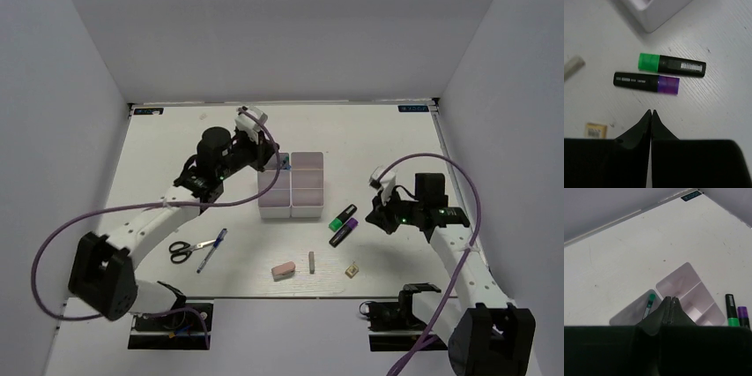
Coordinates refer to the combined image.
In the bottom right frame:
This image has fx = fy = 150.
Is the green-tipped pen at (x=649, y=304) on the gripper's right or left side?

left

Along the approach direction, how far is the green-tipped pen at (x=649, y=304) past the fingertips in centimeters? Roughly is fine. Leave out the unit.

7

